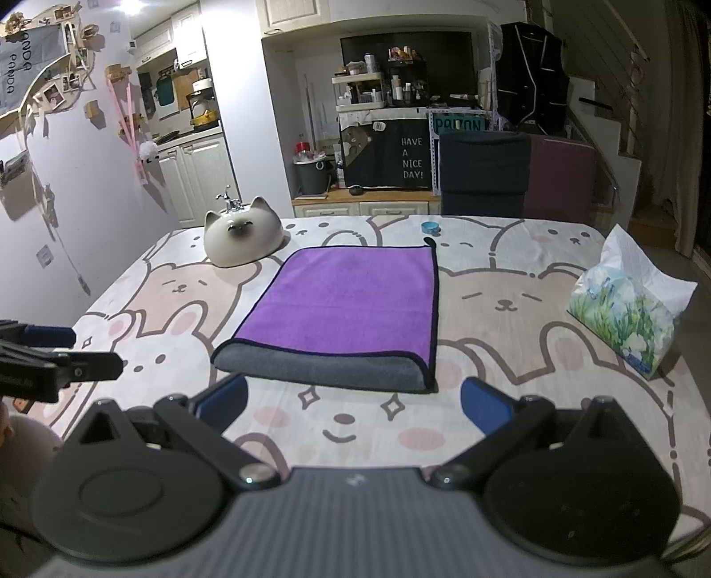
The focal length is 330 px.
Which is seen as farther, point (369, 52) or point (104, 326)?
point (369, 52)

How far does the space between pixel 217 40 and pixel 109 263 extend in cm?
180.2

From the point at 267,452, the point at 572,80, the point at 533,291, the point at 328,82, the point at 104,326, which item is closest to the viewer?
the point at 267,452

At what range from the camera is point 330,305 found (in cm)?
51.8

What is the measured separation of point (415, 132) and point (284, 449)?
211.6 cm

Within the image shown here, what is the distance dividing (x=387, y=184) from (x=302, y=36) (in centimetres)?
129.8

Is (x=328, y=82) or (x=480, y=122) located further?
(x=328, y=82)

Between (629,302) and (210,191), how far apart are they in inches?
109.99

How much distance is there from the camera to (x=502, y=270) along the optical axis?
546 millimetres

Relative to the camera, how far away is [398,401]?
1.215 feet

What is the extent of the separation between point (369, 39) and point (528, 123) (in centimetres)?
127.3

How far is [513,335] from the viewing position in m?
0.425

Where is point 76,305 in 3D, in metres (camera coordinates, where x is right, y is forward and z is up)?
(-0.933, 0.812, -0.007)

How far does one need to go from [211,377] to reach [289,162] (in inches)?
85.76

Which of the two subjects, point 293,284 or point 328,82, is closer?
point 293,284

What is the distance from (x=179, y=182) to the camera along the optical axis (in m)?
2.416

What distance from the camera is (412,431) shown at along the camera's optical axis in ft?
1.104

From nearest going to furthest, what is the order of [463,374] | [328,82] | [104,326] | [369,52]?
[463,374] → [104,326] → [369,52] → [328,82]

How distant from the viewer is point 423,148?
2.007 meters

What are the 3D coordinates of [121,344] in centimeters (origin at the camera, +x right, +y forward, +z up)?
(-43.8, 50.1, -7.8)

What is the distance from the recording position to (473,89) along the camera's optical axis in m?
1.932

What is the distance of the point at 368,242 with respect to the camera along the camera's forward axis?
670 millimetres

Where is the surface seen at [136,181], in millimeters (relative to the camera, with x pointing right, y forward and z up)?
(-864, 1027, 478)
